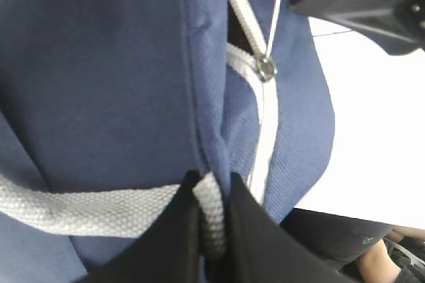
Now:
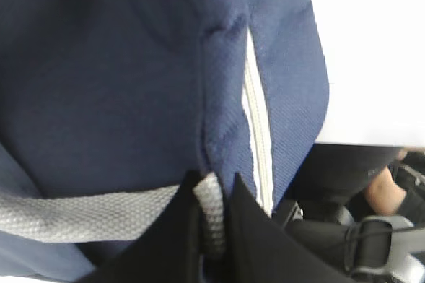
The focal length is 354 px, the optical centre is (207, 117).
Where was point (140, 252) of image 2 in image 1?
on the gripper
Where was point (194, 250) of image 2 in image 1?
on the gripper
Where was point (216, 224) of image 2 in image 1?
moved
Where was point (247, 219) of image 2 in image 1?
on the gripper
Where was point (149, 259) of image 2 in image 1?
on the gripper
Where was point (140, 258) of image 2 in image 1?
on the gripper
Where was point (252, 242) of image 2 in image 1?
on the gripper
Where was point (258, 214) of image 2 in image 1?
on the gripper
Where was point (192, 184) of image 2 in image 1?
on the gripper
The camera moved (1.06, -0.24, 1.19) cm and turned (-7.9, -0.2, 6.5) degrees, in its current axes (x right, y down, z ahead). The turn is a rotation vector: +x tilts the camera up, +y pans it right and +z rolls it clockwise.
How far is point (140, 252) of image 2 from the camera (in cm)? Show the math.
Match in image 1: it moves with the camera, so can't triangulate
Estimated depth ≈ 7.1 cm
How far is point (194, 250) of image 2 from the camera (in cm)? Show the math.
Match in image 1: it moves with the camera, so can't triangulate
Estimated depth ≈ 7.6 cm
